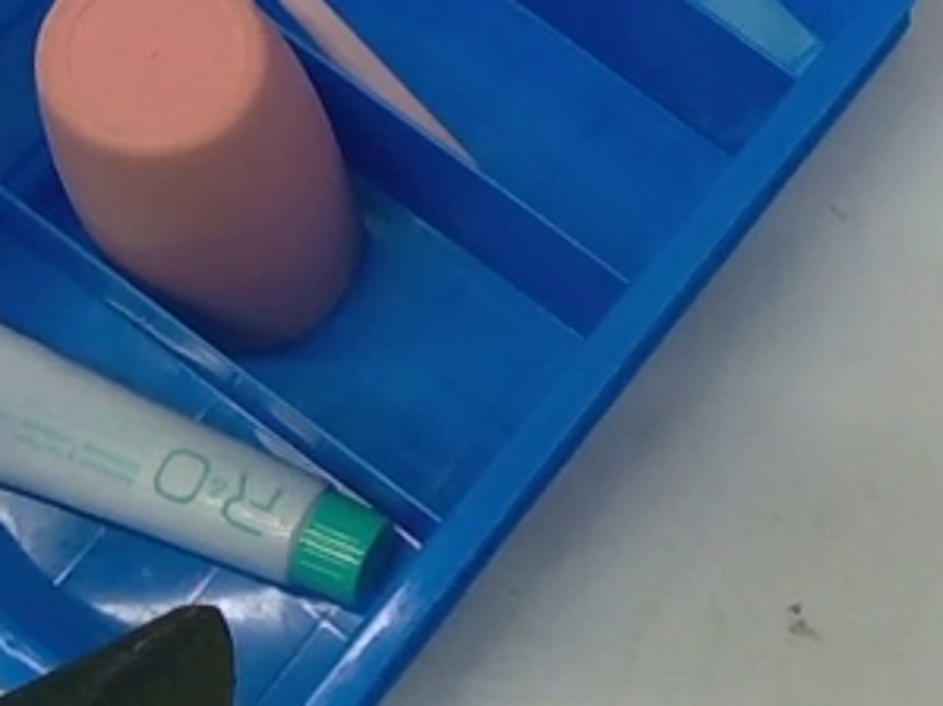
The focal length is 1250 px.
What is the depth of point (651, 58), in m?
0.393
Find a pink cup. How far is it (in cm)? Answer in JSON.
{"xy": [197, 152], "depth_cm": 28.6}
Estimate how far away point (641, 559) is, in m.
0.383
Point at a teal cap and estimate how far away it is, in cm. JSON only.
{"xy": [342, 546], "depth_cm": 33.9}
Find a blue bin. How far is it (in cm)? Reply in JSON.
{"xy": [629, 130], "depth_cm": 41.0}
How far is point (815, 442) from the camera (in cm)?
39.7
